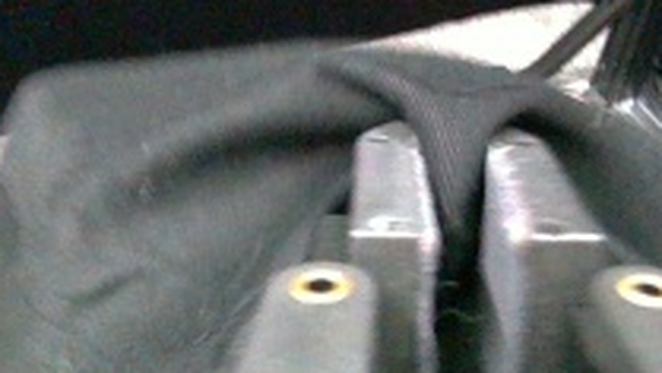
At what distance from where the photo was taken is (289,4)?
3.571 feet

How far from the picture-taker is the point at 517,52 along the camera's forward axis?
1.22 metres

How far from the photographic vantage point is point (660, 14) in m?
1.25

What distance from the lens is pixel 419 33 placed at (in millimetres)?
1235

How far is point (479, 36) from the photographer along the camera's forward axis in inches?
49.10

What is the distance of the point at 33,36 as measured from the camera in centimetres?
97.8

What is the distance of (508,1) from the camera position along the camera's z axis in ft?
4.12
